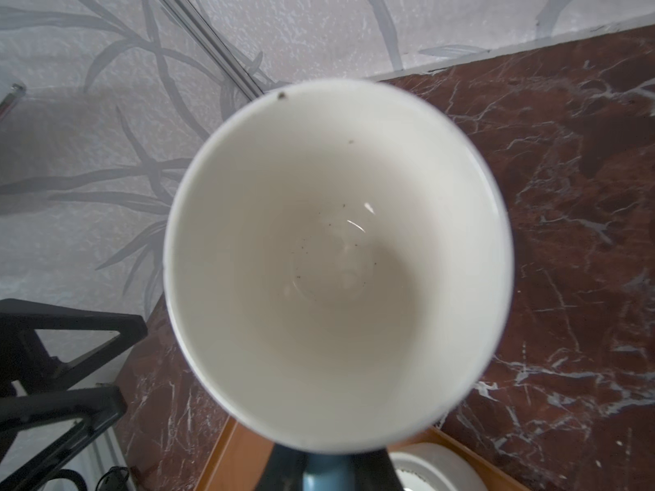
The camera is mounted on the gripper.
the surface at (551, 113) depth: 298 mm.
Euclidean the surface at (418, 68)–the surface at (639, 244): 367 mm.
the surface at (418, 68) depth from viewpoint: 452 mm.
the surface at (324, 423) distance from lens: 63 mm.
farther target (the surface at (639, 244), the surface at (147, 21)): The surface at (147, 21).
